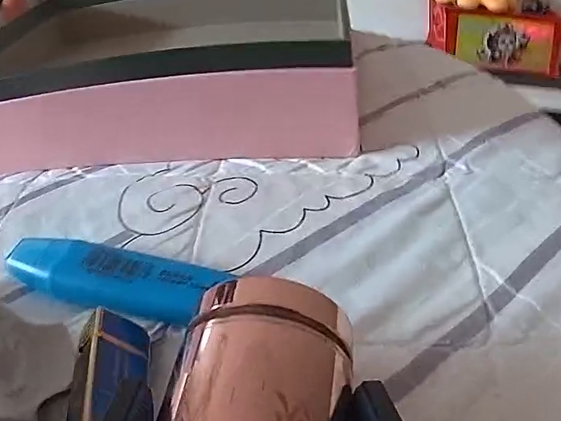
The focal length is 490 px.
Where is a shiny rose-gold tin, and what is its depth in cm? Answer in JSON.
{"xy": [259, 391], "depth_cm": 9.8}
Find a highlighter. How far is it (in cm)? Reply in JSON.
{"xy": [78, 272], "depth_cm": 17.5}
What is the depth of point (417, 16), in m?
1.156
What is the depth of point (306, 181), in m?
0.220
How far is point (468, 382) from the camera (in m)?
0.134
